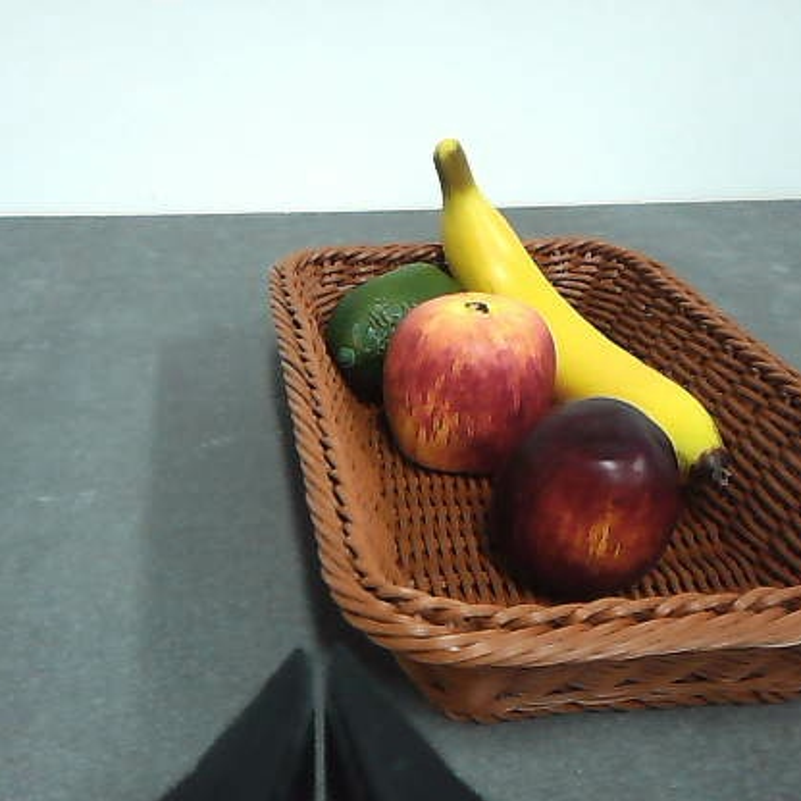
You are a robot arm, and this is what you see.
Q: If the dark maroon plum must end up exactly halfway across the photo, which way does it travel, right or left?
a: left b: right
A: a
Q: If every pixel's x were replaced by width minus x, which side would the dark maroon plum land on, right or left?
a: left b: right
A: a
